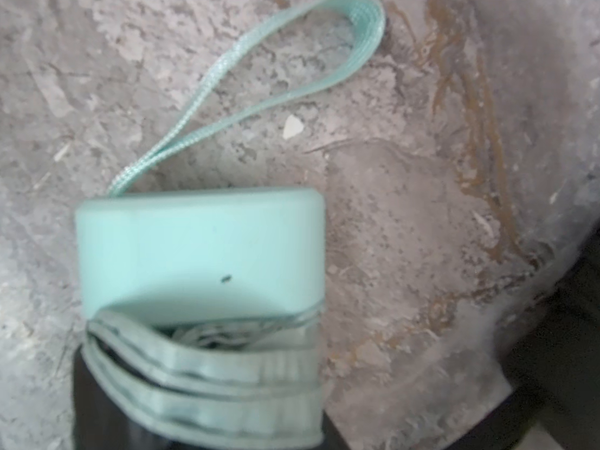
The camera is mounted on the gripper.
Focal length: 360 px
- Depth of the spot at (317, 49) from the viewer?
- approx. 9.8 centimeters
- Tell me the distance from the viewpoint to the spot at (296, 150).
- approx. 10.0 centimeters
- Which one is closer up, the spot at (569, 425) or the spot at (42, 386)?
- the spot at (42, 386)
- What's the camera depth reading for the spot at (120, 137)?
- approx. 8.3 centimeters
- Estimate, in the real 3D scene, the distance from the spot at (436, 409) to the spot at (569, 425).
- approx. 3.2 centimeters
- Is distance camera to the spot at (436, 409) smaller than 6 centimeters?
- no
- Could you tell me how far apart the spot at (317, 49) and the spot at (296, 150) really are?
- approx. 2.5 centimeters
